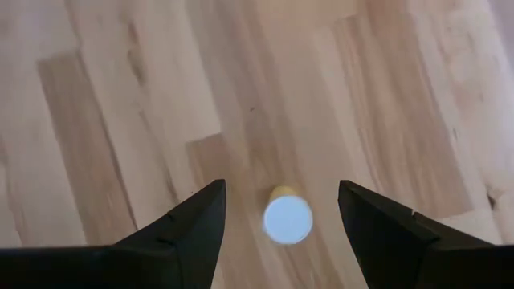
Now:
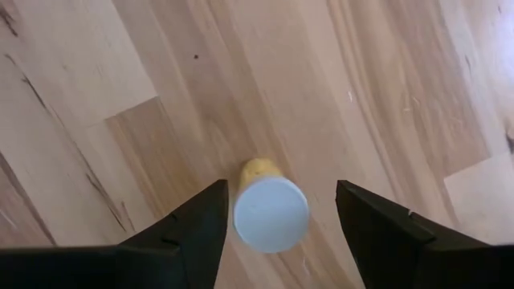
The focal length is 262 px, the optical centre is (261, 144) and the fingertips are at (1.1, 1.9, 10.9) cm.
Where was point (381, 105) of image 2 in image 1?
[382, 157]
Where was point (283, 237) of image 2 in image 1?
[296, 232]
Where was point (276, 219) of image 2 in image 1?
[293, 220]
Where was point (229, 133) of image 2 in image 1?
[267, 165]
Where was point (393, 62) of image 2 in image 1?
[395, 126]
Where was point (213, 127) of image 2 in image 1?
[256, 159]
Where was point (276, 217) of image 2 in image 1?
[293, 219]
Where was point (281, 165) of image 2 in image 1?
[301, 193]
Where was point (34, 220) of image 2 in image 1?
[125, 205]
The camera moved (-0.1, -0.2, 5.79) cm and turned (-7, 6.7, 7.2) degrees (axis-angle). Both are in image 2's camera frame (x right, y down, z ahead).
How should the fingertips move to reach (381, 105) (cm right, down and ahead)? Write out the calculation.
Match in image 1: (382, 157)
Lens distortion: small
With the camera's turn undone = (382, 157) rotated by (7, -6.7, -7.2) degrees = (346, 112)
Shift in x = 346 − 381 = -35 px
Pixels from centre = 346 − 261 = 85 px
Depth = (focal length × move right − pixels from centre × move ahead) ÷ shift = (262 × (-0.1) − 85 × 5.79) ÷ (-35) = (-26.2 − 492.15) ÷ (-35) = -518.35 ÷ (-35) = 14.8 cm
Right of the camera = (x − centre x) × depth ÷ focal length = (381 − 261) × 14.8 ÷ 262 = 6.8 cm
Down from the camera = (y − centre y) × depth ÷ focal length = (105 − 144) × 14.8 ÷ 262 = -2.2 cm
Offset = (right, down, depth) − fingertips = (6.8, -2.2, 14.8) − (1.1, 1.9, 10.9) = (5.7, -4.1, 3.9) cm
Is that point where the fingertips would close? no
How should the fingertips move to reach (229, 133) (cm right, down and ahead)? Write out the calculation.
Match in image 1: (267, 165)
Lens distortion: small
With the camera's turn undone = (267, 165) rotated by (7, -6.7, -7.2) degrees = (237, 134)
Shift in x = 237 − 229 = 8 px, too small to triangulate
Depth ≈ 14.6 cm
Right of the camera = (x − centre x) × depth ÷ focal length = (229 − 261) × 14.6 ÷ 262 = -1.8 cm
Down from the camera = (y − centre y) × depth ÷ focal length = (133 − 144) × 14.6 ÷ 262 = -0.6 cm
Offset = (right, down, depth) − fingertips = (-1.8, -0.6, 14.6) − (1.1, 1.9, 10.9) = (-2.9, -2.5, 3.7) cm
Is that point where the fingertips would close? no
